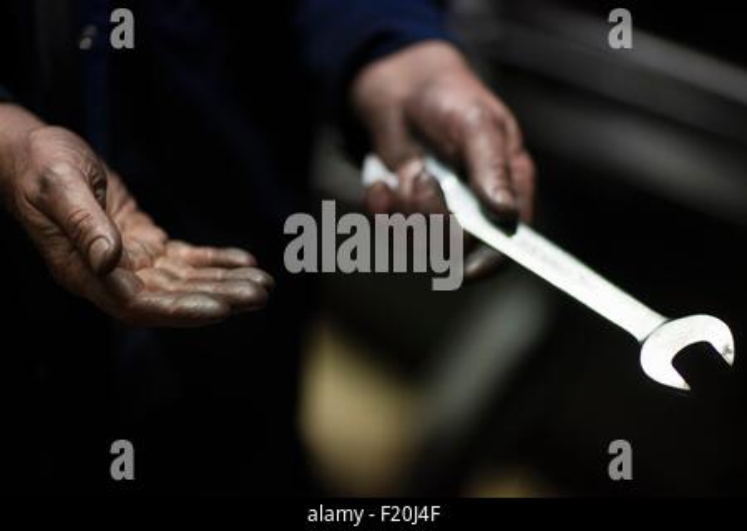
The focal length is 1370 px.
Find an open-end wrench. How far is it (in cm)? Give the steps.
Pixel: (576, 281)
Endpoints: (371, 155), (729, 364)
Apparent size = √((729 − 371)² + (364 − 155)²) = 415 px
True size ≈ 24.0 cm
Depth = focal length × true size / apparent size = 1370 × 24.0 / 415 = 79.2 cm
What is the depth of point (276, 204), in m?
1.00
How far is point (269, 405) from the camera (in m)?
1.05
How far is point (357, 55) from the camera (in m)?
0.98
